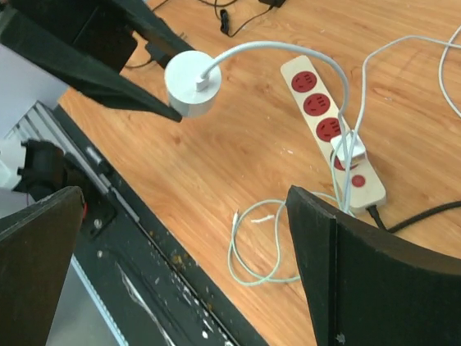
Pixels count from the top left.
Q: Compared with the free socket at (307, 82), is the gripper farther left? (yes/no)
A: Yes.
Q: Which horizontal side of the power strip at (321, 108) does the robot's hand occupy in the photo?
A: left
